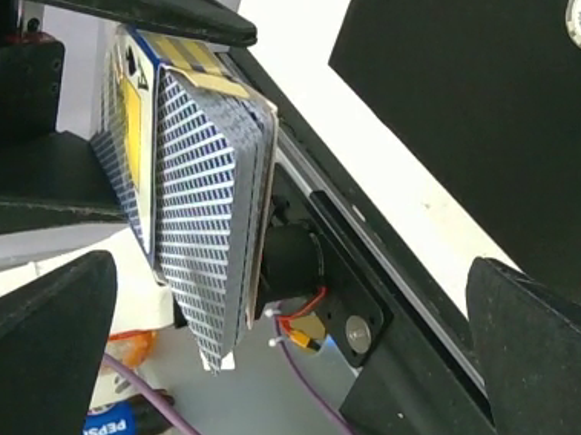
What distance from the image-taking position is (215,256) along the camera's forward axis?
0.474 ft

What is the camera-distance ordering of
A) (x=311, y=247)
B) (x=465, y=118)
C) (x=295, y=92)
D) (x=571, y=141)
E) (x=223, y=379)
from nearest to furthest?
(x=571, y=141) → (x=465, y=118) → (x=311, y=247) → (x=295, y=92) → (x=223, y=379)

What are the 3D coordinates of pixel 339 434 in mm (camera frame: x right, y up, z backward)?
(43, -190, -535)

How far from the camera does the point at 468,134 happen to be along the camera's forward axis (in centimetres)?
38.1

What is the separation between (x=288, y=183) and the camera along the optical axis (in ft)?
1.837

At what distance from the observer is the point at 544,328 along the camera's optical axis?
10.2 cm

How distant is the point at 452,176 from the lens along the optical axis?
39.7 centimetres

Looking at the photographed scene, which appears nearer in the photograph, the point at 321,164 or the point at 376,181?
the point at 376,181

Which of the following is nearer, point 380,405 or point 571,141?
point 571,141

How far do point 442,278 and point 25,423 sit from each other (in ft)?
1.144

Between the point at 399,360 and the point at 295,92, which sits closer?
the point at 399,360

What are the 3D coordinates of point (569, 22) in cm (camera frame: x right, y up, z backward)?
(14.1, 9.8, -29.6)

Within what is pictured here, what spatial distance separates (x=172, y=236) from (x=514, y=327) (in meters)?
0.094

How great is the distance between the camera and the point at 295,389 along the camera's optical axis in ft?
1.940

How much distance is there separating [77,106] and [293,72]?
0.862 feet

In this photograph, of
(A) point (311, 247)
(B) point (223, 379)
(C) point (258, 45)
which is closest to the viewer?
(A) point (311, 247)

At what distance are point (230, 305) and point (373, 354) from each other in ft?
1.183

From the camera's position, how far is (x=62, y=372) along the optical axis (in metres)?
0.116

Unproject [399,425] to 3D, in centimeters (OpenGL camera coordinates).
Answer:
(8.3, -15.9, -46.6)

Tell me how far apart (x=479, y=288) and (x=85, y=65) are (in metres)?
0.582

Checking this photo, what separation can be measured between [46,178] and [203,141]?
0.326 feet

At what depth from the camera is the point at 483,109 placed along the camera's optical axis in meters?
0.368

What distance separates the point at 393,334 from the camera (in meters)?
0.461
